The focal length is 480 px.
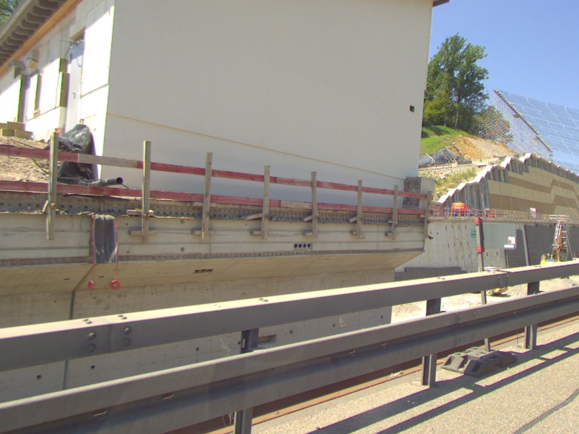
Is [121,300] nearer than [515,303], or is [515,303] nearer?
[121,300]

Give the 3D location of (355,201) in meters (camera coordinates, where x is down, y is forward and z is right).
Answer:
(-0.42, 13.68, 1.93)

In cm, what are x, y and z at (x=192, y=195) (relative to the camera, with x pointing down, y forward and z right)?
(-42, 965, -194)

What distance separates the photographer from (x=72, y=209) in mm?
8316

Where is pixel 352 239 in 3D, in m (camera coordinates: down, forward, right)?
(0.59, 12.77, 1.69)

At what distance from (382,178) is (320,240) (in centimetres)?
358

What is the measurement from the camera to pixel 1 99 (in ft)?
58.9

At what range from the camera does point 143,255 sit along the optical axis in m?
9.17

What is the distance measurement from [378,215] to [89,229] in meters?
7.83

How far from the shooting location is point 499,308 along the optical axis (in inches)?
1502

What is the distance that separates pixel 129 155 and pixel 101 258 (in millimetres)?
2174

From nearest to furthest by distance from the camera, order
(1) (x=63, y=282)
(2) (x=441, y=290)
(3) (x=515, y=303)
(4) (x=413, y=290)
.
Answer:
(1) (x=63, y=282), (3) (x=515, y=303), (2) (x=441, y=290), (4) (x=413, y=290)

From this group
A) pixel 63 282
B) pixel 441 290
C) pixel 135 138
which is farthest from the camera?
pixel 441 290

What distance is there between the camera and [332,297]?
13.9 metres

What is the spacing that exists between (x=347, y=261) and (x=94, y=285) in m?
7.09

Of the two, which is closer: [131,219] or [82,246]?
[82,246]

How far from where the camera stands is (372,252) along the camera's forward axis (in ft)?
43.8

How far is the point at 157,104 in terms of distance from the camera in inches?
385

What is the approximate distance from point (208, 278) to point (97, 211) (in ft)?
11.1

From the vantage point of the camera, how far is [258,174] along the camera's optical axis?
1070 centimetres

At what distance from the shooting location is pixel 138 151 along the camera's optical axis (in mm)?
9590

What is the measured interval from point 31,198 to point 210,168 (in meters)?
3.24

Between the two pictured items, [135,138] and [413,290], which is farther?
[413,290]
